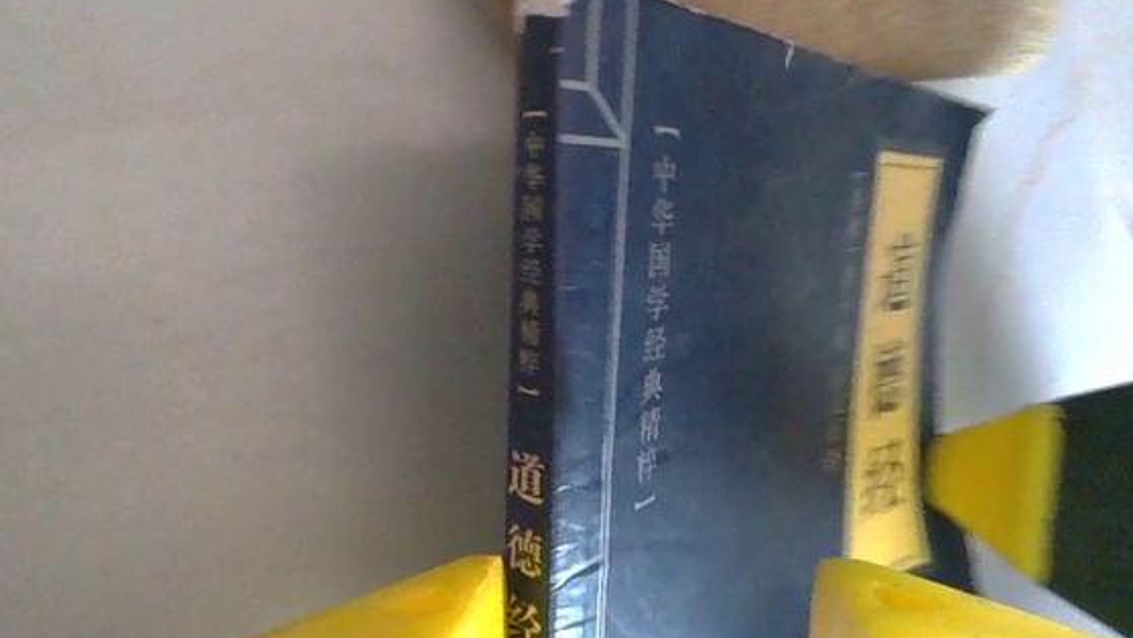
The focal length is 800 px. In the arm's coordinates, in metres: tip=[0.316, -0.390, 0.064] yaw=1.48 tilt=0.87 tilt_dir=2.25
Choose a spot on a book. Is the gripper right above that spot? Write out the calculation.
Book: pixel (738, 198)
Spot straight below the gripper: (618, 587)
Offset right in the image ≈ 0.019 m
Offset up in the image ≈ 0.052 m
Image right, in the arm's axes = (cos(yaw), sin(yaw)) = (cos(1.48), sin(1.48)) = (0.091, 0.996)
Image up, in the arm's axes = (-sin(yaw), cos(yaw)) = (-0.996, 0.091)
Move = offset right × image right + offset up × image up = 0.019 × (0.091, 0.996) + 0.052 × (-0.996, 0.091) = (-0.050, 0.024) m
Goal = tip + move = (0.316, -0.390) + (-0.050, 0.024) = (0.266, -0.366) m
Length of the move = √((-0.050)² + 0.024²) = 0.055 m
Lined up (within 0.02 m)? 0.055 ≥ 0.02, so no
